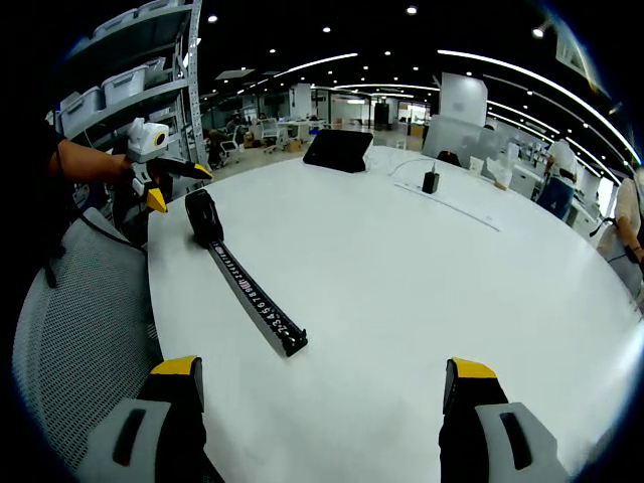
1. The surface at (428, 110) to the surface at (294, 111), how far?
3605 millimetres
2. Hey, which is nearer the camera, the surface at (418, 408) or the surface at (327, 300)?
The surface at (418, 408)
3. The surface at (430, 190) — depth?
462 millimetres
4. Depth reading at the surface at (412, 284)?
246 millimetres
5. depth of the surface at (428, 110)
4201 millimetres
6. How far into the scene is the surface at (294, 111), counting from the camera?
4738 millimetres
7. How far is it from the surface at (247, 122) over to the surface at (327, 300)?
5664 millimetres
